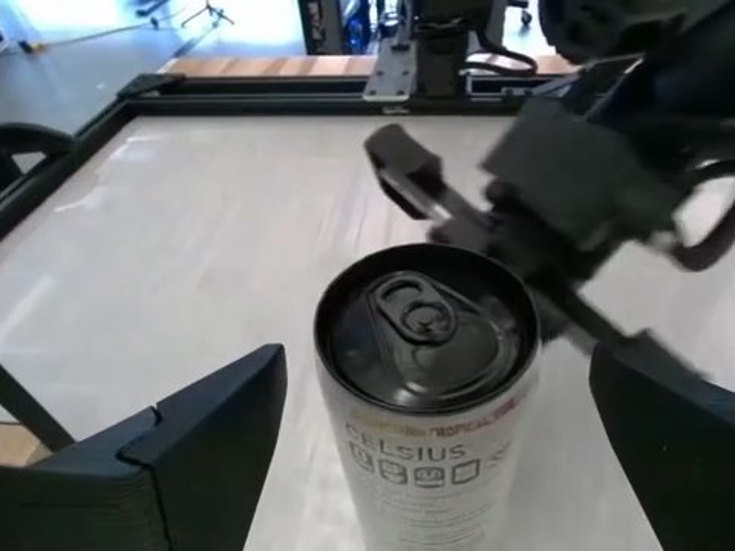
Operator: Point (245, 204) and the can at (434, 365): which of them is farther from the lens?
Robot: point (245, 204)
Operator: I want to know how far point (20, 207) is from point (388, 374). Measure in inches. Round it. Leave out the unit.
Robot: 19
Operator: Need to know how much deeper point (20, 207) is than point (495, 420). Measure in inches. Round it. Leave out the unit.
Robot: 14
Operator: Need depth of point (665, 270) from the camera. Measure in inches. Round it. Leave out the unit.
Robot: 13
